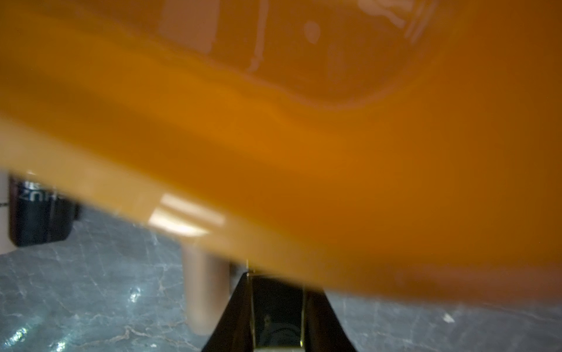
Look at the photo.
Measured point to point, the surface at (219, 332) and the surface at (333, 84) are 3.4 in apart.
The surface at (386, 306) and the surface at (136, 288) are 5.5 in apart.
In this image, the depth of the surface at (386, 306) is roughly 4.0 in.
The real-world distance between the surface at (161, 310) and the surface at (315, 297) is approximately 3.9 in.
The estimated depth of the surface at (161, 310) from the camera is 4.6 in.
Of the surface at (219, 332) and the surface at (136, 288), the one farther from the camera is the surface at (136, 288).
